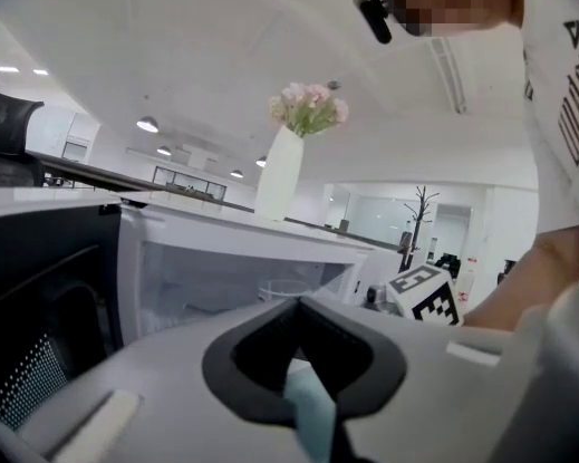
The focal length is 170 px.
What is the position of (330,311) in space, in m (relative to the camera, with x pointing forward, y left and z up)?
(0.089, -0.023, -0.046)

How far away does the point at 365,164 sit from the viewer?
314.5cm

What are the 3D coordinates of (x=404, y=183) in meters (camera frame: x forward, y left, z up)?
(2.582, -2.072, 0.836)

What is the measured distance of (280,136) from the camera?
0.978ft

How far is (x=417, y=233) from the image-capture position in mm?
1609

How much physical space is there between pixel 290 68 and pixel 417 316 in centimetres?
357.0

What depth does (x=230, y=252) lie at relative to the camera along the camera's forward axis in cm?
15.7

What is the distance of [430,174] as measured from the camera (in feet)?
7.01

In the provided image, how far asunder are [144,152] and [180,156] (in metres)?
1.61

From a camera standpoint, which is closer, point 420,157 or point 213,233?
point 213,233

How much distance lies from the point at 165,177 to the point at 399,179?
7.73m

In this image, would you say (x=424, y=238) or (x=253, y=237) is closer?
(x=253, y=237)

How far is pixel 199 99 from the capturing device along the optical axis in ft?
10.65

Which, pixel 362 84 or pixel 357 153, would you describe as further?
pixel 357 153

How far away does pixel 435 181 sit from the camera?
2.07 meters

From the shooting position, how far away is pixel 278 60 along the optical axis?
2030 mm

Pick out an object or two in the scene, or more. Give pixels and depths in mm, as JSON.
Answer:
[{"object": "white vase", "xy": [280, 174], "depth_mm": 301}]

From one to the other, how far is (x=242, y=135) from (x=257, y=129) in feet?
2.35
